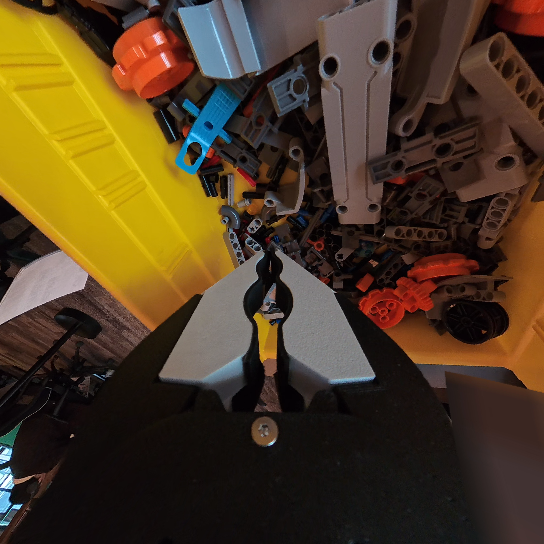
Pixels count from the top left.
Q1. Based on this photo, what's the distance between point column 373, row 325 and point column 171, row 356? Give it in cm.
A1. 6.8cm

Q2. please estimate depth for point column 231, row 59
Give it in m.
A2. 0.089m

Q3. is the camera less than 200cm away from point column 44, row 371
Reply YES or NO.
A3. NO

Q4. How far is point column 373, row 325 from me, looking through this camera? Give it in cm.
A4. 8.1cm

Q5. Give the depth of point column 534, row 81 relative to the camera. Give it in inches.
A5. 2.8in

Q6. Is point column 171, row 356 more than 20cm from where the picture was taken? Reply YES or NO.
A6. NO

